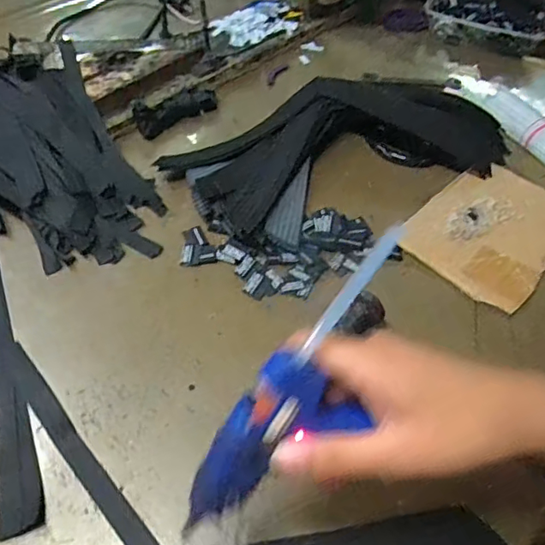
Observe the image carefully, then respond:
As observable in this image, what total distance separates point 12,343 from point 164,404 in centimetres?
13.7

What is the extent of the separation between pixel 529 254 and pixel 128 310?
0.365 metres

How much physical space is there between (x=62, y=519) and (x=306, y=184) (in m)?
0.361

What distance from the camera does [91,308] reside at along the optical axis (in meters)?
0.464

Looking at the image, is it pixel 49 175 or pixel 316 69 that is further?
pixel 316 69

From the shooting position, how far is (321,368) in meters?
0.266

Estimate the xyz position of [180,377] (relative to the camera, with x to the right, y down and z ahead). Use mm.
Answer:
(-71, 81, 423)

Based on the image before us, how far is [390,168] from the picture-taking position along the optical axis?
59.1 centimetres

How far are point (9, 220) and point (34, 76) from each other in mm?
181

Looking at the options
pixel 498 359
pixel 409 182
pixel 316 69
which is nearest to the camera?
pixel 498 359

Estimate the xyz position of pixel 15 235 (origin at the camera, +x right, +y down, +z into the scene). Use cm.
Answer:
(-24.1, -3.5, 51.1)

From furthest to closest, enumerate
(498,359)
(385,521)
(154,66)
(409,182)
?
(154,66), (409,182), (498,359), (385,521)

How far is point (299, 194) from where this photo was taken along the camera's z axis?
542mm

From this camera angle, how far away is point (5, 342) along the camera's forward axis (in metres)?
0.436

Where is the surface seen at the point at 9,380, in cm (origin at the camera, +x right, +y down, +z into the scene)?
(-19.9, 8.2, 41.4)

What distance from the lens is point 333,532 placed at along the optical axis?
35.7 cm

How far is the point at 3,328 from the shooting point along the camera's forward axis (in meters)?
0.445

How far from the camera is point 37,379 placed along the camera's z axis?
0.416m

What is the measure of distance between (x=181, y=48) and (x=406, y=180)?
0.324 metres

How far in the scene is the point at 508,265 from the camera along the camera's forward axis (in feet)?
1.625

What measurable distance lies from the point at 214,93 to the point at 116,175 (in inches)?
6.86

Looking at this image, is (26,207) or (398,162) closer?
(26,207)

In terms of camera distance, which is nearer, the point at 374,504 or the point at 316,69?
the point at 374,504
